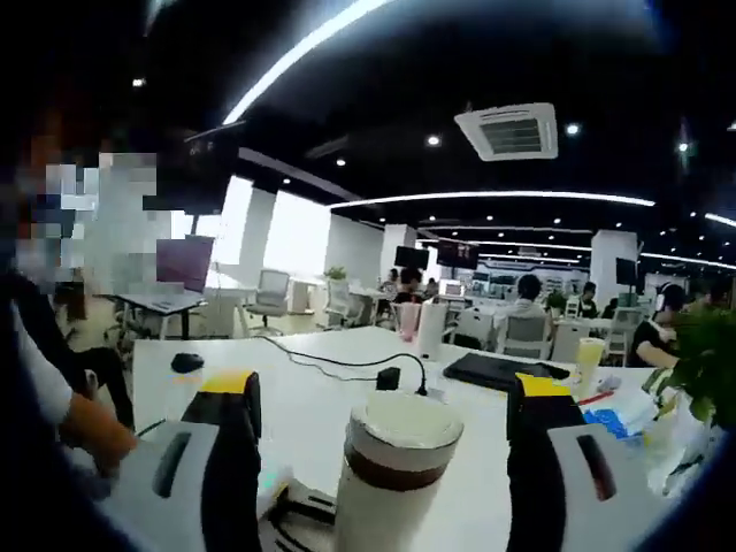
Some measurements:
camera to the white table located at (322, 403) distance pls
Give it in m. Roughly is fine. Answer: I'd say 0.46 m.
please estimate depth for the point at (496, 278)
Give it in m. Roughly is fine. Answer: That's 5.43 m.
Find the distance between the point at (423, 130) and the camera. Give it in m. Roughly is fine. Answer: The depth is 2.67 m.
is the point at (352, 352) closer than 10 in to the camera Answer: no
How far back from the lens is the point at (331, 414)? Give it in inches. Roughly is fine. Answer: 16 in from the camera.
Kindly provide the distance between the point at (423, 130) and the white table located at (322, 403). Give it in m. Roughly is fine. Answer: Estimated: 3.06 m.
